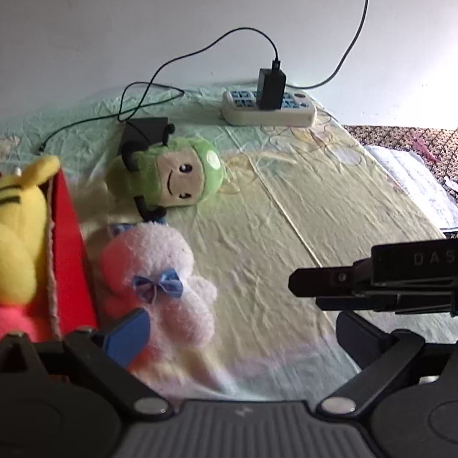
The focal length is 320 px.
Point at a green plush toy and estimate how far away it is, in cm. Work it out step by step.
Position in the image: (182, 171)
Edges: (113, 194), (215, 149)
Apparent span = √((215 − 113)² + (194 − 149)²) = 111 px
Actual span ≈ 12.5 cm
Depth = focal length × actual span / apparent span = 320 × 12.5 / 111 = 36.0 cm
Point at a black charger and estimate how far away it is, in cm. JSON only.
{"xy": [270, 80], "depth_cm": 47.4}
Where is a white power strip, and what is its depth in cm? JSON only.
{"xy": [239, 109], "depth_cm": 51.3}
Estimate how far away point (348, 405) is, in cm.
6.0
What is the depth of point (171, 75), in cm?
59.7
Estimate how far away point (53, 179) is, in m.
0.20
